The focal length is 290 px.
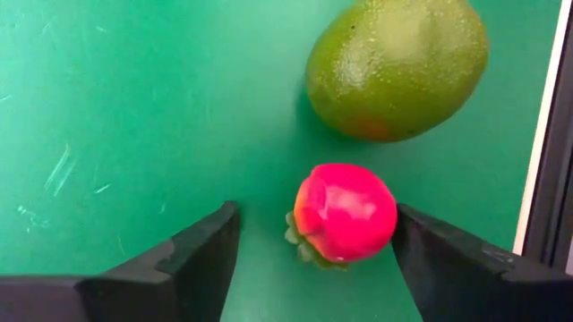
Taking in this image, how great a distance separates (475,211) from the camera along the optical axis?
0.119 meters

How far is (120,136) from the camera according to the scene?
4.12 inches

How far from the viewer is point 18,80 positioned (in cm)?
10.1

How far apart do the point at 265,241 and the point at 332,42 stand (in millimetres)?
74

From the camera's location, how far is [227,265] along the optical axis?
0.297 feet

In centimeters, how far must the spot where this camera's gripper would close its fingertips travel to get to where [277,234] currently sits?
1.7

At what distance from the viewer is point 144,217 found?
0.347ft

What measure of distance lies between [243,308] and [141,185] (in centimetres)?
6.0

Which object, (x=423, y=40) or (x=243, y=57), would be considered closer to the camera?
(x=423, y=40)

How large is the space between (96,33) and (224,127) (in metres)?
0.057

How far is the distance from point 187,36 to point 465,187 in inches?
4.89

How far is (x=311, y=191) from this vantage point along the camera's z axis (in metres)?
0.086

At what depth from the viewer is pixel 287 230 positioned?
0.370 feet

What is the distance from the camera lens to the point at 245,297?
11.1cm

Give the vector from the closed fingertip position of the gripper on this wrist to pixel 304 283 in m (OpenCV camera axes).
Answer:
(-0.004, 0.028, 0.003)

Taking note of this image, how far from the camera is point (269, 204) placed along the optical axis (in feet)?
0.363

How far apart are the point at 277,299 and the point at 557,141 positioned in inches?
5.28

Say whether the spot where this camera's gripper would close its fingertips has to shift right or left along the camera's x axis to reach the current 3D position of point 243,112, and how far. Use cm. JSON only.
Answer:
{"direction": "left", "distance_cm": 2.7}

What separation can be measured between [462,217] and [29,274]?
166mm

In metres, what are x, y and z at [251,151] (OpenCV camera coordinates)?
(-0.014, -0.005, 0.109)

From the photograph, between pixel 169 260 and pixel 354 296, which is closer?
pixel 169 260

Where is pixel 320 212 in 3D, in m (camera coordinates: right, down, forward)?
(0.009, 0.014, 0.081)

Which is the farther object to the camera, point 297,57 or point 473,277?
point 297,57

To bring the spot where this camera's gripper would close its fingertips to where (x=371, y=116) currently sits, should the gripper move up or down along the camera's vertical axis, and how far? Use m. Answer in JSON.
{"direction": "up", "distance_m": 0.032}

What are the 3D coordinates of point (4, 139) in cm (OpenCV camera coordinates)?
(-10.0, -0.9, 10.1)
